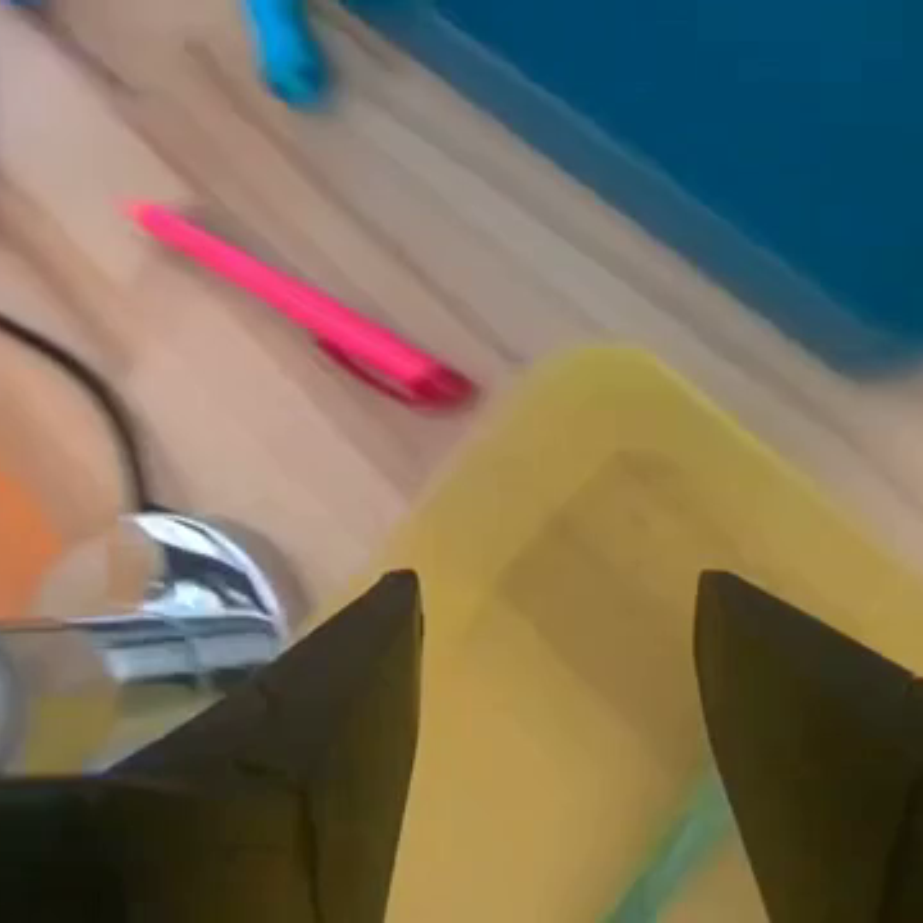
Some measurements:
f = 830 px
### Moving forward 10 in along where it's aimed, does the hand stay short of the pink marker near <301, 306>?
nope

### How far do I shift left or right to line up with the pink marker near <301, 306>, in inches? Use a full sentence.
For the fingers to line up with the pink marker near <301, 306>, the hand should shift 2.6 in to the left.

